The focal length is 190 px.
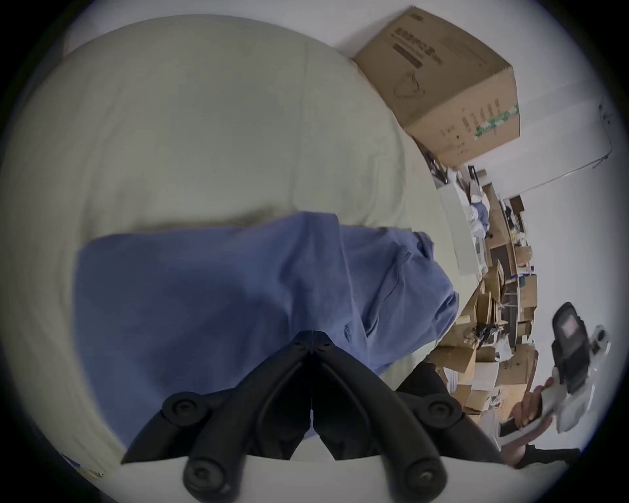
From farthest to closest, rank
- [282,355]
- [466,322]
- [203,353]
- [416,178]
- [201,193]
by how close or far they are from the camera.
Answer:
[466,322]
[416,178]
[201,193]
[203,353]
[282,355]

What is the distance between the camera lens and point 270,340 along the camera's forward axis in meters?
0.125

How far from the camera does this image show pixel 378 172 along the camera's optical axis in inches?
10.99

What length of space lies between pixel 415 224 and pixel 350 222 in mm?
180

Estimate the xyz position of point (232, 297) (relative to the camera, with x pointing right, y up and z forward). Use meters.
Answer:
(-0.057, -0.032, 0.120)

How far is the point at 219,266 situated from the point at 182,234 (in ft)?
0.117

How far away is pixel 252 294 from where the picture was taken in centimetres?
12.7

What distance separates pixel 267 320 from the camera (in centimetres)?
12.9

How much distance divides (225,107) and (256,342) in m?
0.241

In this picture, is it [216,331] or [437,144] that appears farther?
[437,144]

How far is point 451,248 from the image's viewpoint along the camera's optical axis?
1.398 feet

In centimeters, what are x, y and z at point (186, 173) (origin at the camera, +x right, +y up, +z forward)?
(-10.7, 6.6, 12.2)

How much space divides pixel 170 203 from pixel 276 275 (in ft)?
0.336

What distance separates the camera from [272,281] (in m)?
0.138

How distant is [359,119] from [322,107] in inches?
3.93

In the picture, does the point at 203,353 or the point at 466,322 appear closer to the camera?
the point at 203,353

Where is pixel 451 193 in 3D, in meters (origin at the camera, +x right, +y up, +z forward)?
(0.403, 0.173, 0.434)

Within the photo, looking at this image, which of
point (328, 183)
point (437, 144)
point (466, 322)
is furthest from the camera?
point (466, 322)

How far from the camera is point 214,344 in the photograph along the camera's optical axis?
0.348ft

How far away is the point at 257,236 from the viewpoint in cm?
13.5

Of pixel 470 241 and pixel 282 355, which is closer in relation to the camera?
pixel 282 355

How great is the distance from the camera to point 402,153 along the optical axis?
14.93 inches

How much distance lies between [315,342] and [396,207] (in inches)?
10.19
